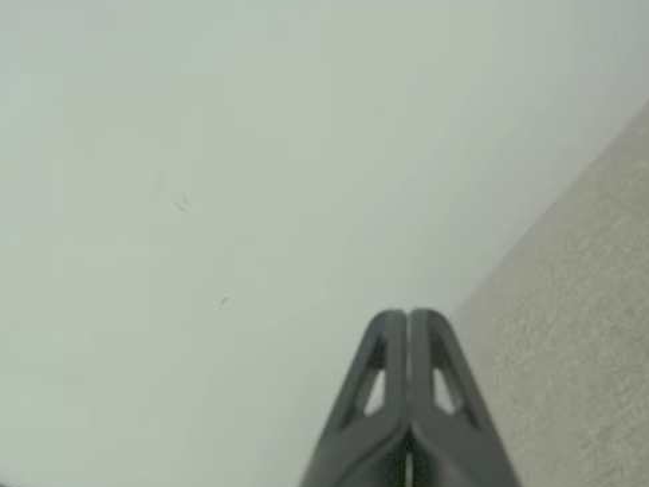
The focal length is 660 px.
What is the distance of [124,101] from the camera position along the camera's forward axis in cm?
69.6

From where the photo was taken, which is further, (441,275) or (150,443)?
(150,443)

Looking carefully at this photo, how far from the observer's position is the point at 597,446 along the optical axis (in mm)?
260

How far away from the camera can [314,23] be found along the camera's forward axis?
61.4 cm

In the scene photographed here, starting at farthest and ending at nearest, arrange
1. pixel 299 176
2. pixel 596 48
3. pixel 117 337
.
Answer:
pixel 117 337 → pixel 299 176 → pixel 596 48

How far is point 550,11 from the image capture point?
0.565m

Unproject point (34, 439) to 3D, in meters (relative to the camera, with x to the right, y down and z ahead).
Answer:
(-0.448, 0.305, 1.045)

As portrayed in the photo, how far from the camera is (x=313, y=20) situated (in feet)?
2.011

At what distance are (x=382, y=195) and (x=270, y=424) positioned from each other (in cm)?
41.3

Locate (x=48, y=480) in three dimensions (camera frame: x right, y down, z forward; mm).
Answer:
(-456, 395, 1111)

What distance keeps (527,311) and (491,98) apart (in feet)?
0.972

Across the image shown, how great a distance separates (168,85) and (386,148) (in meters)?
0.223

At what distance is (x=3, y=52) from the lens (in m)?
0.694

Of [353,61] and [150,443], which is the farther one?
[150,443]

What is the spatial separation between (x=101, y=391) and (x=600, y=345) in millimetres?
812

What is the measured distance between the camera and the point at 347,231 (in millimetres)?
729

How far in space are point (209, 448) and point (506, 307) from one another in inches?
27.34

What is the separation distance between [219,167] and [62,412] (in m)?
0.512

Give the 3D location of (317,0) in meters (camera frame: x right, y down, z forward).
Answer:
(-0.005, -0.216, 0.603)

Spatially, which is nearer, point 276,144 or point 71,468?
point 276,144

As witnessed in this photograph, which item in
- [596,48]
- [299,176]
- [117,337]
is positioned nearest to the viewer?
[596,48]

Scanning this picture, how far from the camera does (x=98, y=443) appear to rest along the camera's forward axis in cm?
102.7

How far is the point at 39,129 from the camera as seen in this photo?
2.407 ft
